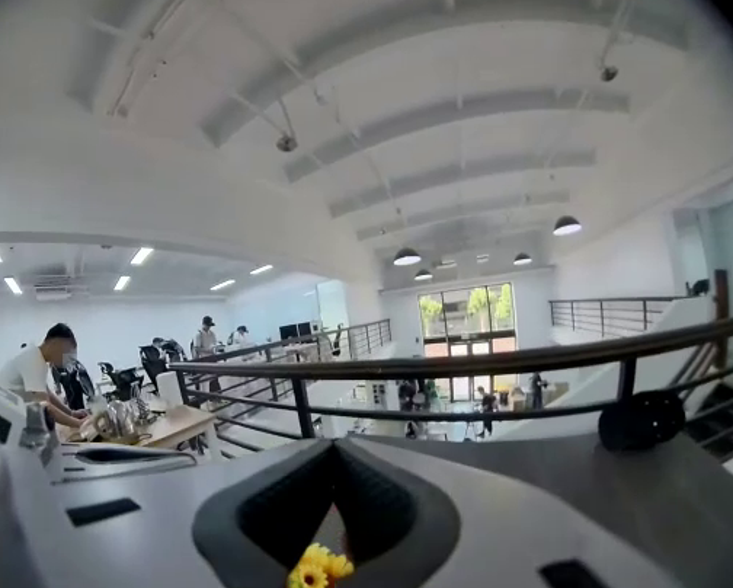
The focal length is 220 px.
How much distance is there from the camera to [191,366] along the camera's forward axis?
1.293 m

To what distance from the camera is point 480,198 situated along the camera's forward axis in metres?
4.968

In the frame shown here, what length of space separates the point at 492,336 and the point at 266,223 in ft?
22.854

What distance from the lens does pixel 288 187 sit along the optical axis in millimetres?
3528

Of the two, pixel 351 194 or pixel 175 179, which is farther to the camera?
pixel 351 194

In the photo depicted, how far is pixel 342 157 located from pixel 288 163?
0.852 m

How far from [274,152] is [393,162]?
199.6cm

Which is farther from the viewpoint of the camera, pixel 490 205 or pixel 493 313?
pixel 493 313

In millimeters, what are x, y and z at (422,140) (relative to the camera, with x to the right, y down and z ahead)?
(934, -2452, 3251)

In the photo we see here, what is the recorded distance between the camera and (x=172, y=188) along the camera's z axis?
1.657 m

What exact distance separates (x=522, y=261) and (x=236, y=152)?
24.163 ft

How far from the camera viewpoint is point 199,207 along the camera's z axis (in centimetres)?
196.9

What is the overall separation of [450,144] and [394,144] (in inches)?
37.52

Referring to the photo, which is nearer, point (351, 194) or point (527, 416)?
point (527, 416)

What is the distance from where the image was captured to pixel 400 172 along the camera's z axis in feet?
13.241

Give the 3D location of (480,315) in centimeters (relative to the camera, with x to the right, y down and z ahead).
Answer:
(359.8, 58.6, 666.5)

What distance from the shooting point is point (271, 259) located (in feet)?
10.032

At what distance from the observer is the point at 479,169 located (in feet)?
12.914

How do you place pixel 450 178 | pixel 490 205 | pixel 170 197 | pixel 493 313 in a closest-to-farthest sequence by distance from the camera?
1. pixel 170 197
2. pixel 450 178
3. pixel 490 205
4. pixel 493 313

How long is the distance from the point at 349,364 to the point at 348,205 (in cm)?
448.7

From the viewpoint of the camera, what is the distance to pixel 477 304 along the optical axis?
263.47 inches

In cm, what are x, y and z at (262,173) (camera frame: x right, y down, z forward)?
(-151.5, -188.4, 299.1)

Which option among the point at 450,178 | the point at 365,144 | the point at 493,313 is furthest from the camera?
the point at 493,313
